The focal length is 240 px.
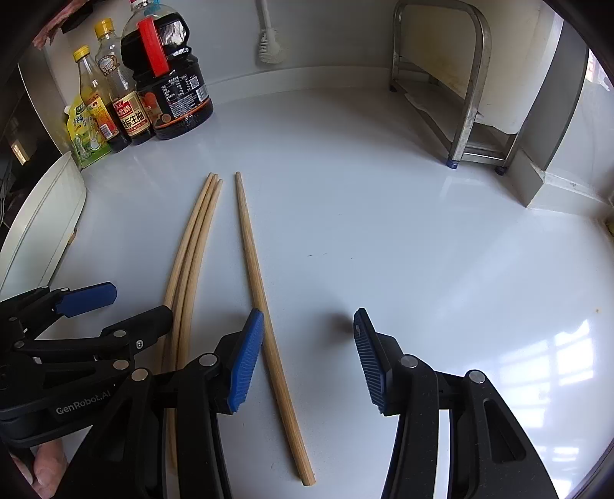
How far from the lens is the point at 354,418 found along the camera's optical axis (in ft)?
0.33

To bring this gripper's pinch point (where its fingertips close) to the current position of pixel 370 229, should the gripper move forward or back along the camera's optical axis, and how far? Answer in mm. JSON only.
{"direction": "forward", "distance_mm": 29}

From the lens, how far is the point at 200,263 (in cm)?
15.6

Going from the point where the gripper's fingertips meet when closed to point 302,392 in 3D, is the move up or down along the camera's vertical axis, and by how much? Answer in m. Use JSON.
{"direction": "down", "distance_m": 0.033}

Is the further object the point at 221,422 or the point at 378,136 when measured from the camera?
the point at 378,136

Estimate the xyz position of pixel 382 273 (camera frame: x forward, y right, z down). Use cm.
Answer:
(14.1, 4.6, 0.8)

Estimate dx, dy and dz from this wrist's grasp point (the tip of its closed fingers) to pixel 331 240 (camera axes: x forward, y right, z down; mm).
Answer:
(27, 14, -50)

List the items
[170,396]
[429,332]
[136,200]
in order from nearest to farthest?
[170,396] → [429,332] → [136,200]

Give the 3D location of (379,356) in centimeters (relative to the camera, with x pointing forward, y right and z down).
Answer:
(8.0, 2.6, 3.5)

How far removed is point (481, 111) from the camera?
123mm

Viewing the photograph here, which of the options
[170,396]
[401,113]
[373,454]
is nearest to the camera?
[170,396]

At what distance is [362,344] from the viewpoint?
4.03 inches

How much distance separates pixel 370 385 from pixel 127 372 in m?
0.10

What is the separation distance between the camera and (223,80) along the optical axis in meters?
0.28

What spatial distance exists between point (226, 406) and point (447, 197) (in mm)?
205

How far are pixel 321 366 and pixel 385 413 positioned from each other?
2.17 inches

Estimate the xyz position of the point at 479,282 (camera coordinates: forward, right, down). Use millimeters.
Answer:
(131, 117, 14)

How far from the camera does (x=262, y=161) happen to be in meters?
0.21

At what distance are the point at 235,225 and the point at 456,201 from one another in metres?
0.18

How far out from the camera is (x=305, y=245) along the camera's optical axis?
156mm

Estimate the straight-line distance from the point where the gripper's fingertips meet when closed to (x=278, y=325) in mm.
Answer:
18

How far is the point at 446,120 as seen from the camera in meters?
0.20

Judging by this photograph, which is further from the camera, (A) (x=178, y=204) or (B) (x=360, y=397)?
(A) (x=178, y=204)

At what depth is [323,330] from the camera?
0.13 m

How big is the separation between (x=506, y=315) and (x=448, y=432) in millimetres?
86

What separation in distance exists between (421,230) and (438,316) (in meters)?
0.06
